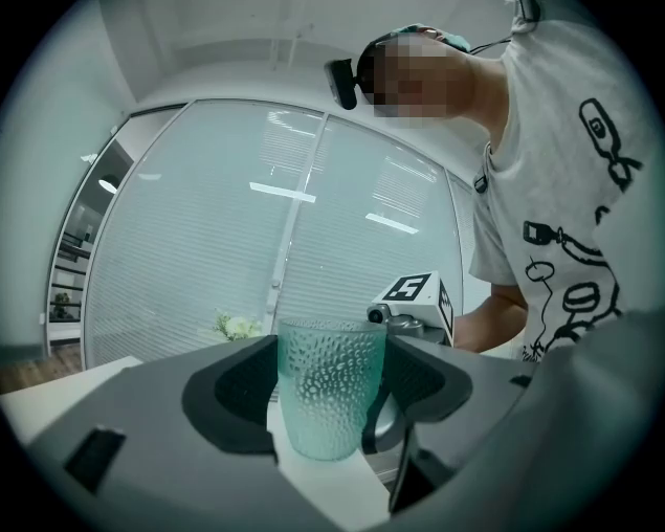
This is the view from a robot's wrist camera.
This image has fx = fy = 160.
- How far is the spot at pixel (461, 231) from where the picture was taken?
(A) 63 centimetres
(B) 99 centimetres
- B
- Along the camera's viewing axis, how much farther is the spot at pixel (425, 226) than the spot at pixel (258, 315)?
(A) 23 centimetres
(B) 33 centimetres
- B
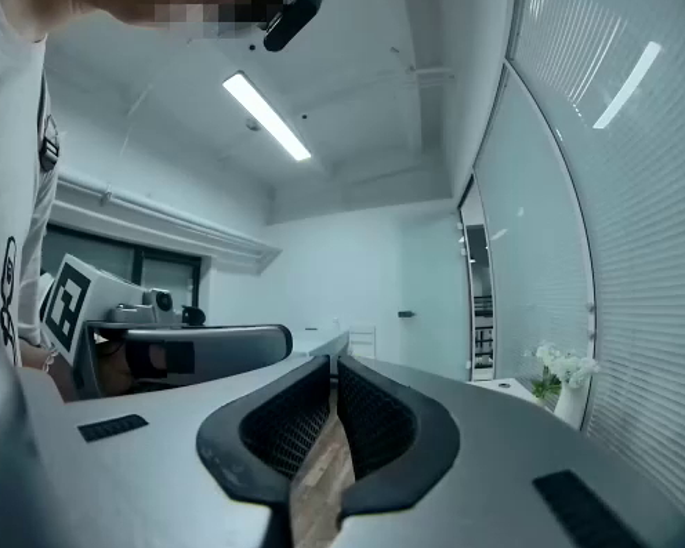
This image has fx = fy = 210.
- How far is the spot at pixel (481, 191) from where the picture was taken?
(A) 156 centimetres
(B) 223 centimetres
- A
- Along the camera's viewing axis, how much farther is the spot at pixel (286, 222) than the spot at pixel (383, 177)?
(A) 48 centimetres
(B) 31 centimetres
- A
